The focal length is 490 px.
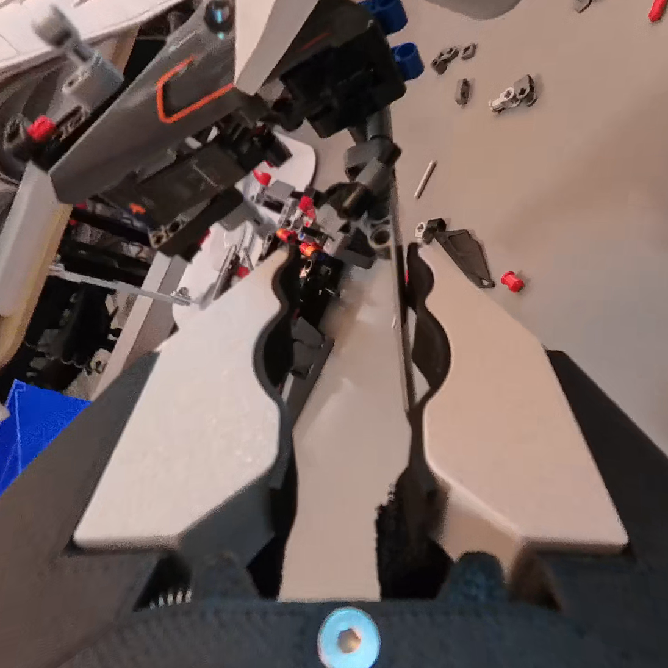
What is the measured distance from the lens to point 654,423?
0.574ft

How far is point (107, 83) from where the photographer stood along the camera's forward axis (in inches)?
5.37

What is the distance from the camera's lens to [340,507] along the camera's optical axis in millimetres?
290

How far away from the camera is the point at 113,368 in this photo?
0.688m

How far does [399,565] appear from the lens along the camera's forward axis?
24.5cm

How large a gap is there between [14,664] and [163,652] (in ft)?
0.056

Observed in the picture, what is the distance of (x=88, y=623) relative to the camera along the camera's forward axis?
58 millimetres

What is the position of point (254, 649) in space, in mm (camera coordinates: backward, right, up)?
(-51, -8, -31)

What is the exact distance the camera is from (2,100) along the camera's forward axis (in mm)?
289

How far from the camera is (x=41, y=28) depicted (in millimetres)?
124

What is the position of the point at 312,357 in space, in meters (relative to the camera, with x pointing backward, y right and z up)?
(-0.325, -0.012, -0.014)

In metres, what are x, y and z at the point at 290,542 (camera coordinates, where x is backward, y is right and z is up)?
(-0.315, -0.025, -0.127)

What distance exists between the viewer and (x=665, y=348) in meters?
0.176
